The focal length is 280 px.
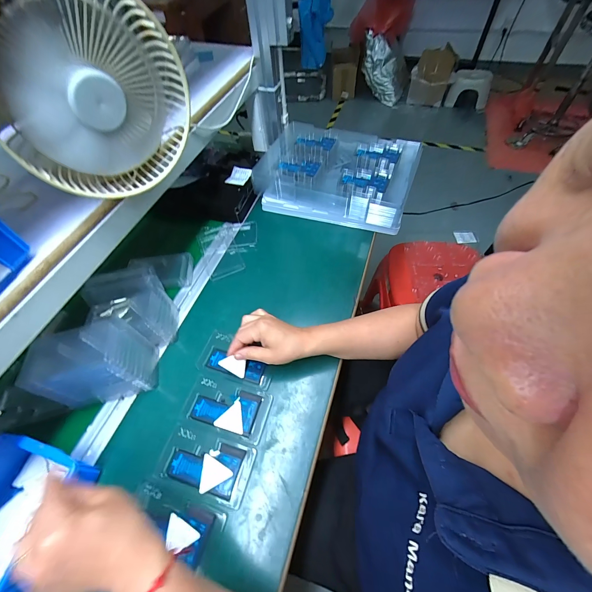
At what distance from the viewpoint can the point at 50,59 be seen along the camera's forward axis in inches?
10.68

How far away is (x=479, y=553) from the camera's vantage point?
0.490 ft

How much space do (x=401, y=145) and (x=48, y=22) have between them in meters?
0.609

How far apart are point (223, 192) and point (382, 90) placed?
201.7 cm

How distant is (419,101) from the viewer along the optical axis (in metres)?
1.992

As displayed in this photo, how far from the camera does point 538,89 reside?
1.685 meters

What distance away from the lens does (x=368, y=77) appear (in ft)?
6.687

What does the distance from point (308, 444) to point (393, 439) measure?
169 millimetres

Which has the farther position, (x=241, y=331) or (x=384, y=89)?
(x=384, y=89)

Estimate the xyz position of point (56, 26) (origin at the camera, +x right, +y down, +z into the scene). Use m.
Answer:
(-0.226, -0.254, 0.268)

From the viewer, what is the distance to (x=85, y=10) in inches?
10.97

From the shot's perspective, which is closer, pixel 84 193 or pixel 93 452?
pixel 84 193

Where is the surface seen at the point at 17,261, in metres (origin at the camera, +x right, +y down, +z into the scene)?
(-0.297, -0.037, 0.303)

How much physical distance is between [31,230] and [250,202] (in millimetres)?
411

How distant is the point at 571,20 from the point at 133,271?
2.321m

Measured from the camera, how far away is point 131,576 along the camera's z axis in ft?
0.801

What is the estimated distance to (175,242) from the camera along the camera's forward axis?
73.7 centimetres

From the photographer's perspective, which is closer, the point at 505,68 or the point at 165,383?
the point at 165,383

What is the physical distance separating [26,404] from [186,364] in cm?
24.0

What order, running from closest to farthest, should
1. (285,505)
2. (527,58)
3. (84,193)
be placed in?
(84,193)
(285,505)
(527,58)

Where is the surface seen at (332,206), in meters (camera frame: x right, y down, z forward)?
(0.078, -0.193, 0.612)

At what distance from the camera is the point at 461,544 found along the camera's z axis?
15.6 cm

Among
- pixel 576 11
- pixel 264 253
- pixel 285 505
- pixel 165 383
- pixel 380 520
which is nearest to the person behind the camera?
pixel 380 520
